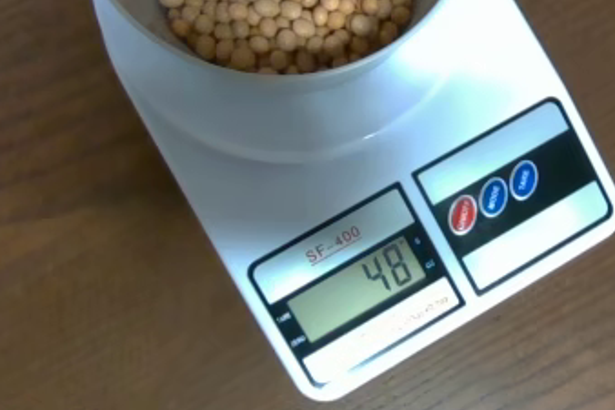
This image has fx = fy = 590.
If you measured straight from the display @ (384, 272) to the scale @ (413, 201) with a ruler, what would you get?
approx 3.0 centimetres
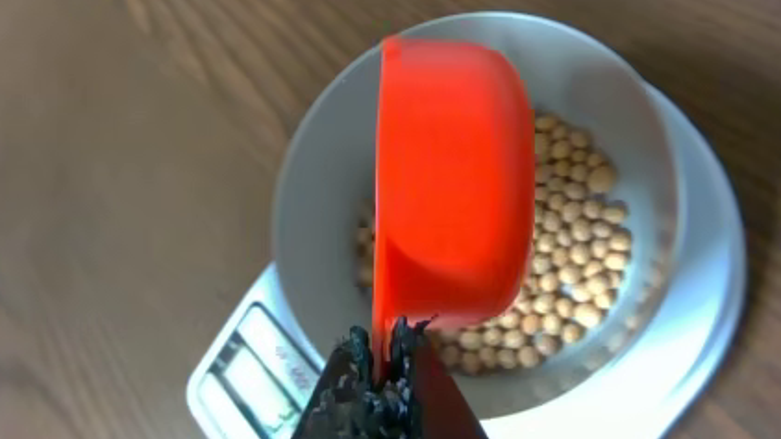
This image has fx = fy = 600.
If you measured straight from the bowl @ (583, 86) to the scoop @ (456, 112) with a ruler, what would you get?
approx 9.1 centimetres
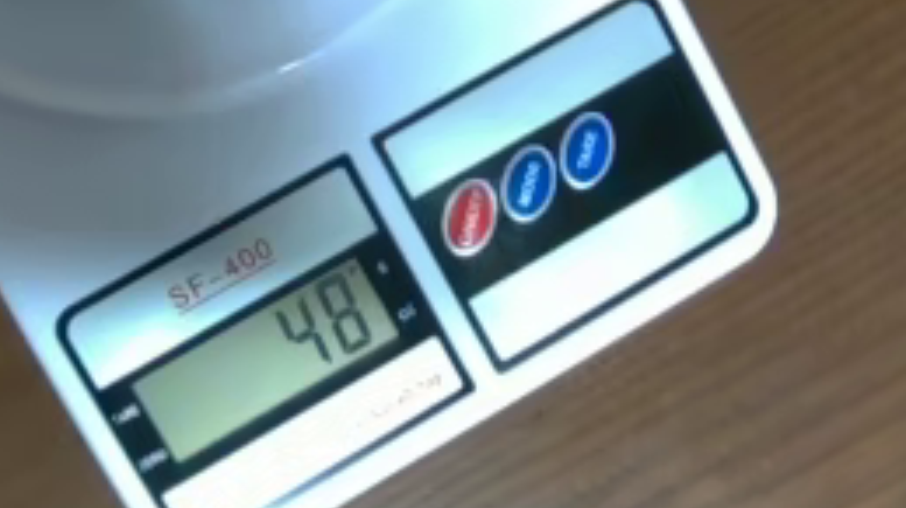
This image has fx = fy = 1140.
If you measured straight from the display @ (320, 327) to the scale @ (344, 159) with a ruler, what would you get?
approx 3.4 centimetres
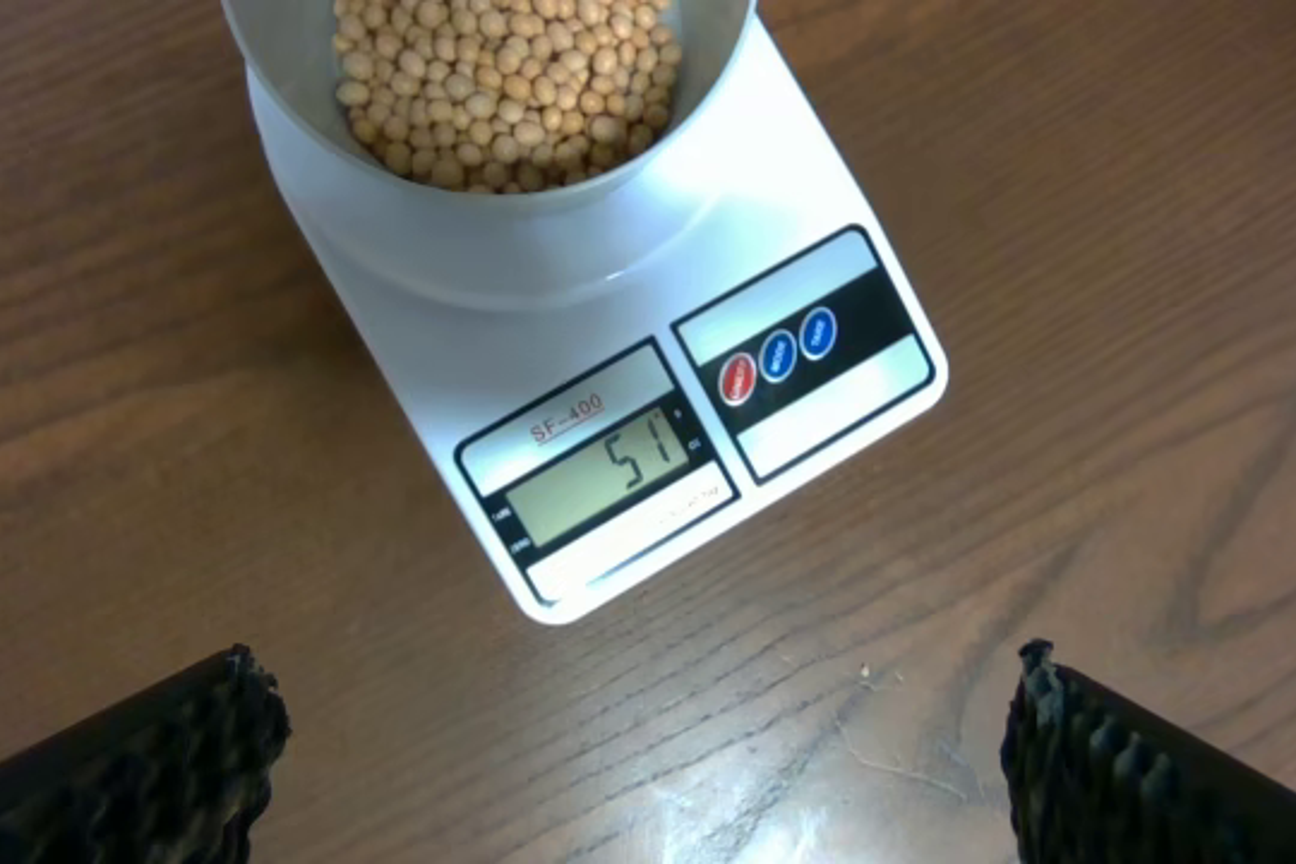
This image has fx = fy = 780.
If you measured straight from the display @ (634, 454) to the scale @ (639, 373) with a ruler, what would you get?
approx 2.4 centimetres
